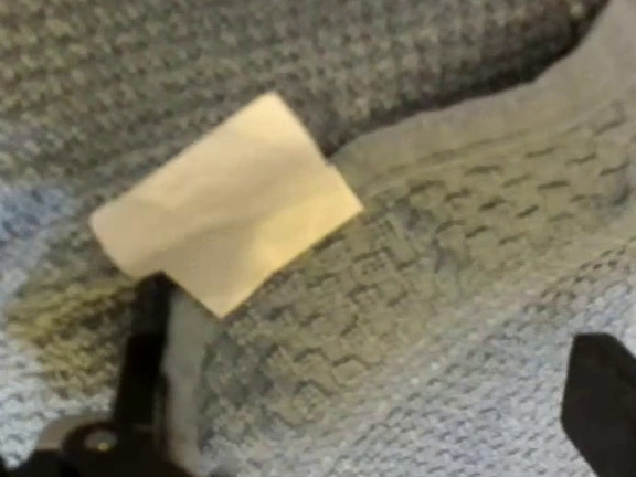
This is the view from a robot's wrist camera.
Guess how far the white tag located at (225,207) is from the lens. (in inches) 5.7
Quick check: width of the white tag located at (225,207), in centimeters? 4.0
